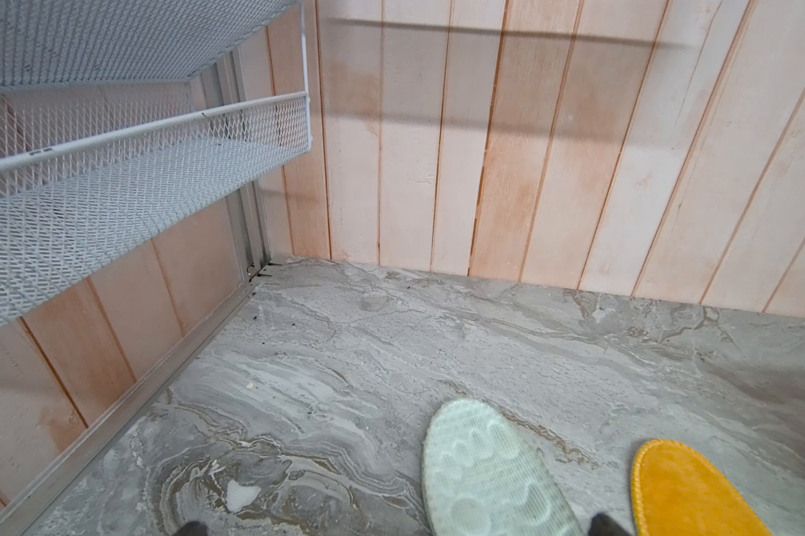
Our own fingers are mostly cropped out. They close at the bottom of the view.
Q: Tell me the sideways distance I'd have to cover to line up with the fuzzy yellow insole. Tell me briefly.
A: 17.0 centimeters to the right, approximately.
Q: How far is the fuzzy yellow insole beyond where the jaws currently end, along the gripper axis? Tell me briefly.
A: Looks like 7.9 centimeters.
